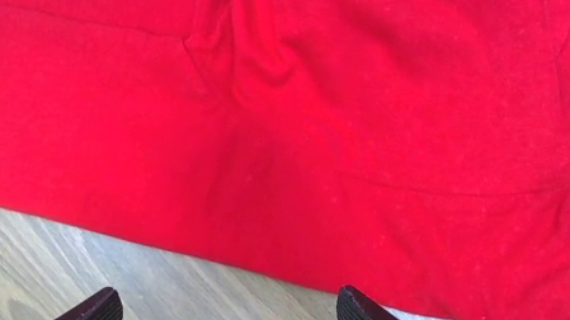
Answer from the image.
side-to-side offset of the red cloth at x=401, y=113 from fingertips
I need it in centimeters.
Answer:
8.1 centimeters to the right
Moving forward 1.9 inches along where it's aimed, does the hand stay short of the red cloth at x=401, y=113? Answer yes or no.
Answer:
yes
